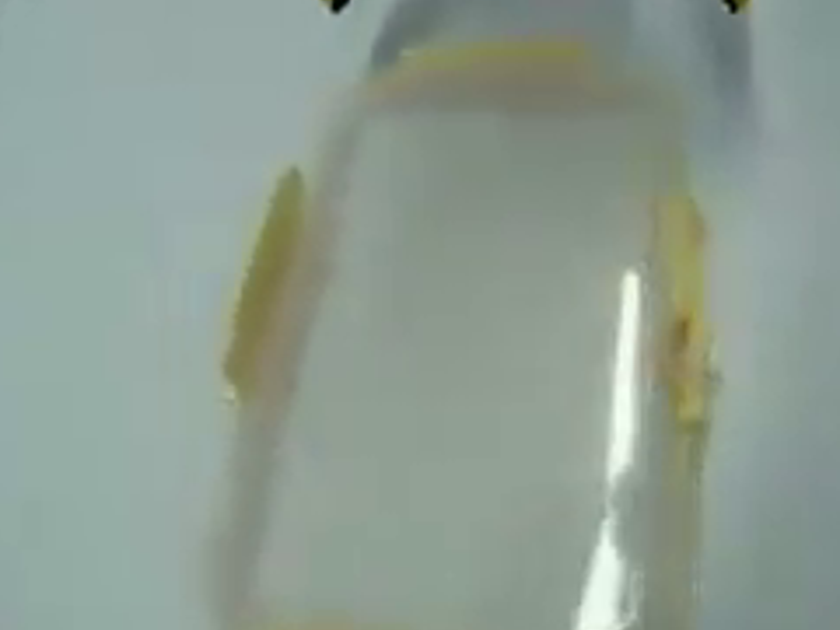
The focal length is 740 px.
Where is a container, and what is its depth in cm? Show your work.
Pixel: (467, 369)
Edges: (241, 403), (706, 421)
Span in pixels = sqrt((706 - 241)**2 + (421 - 403)**2) = 465 px
Real span ~ 11.8 cm
Depth = focal length * real span / span in pixels = 740 * 11.8 / 465 = 18.8 cm
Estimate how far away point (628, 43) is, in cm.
22.1
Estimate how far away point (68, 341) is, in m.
0.221
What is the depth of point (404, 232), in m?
0.206
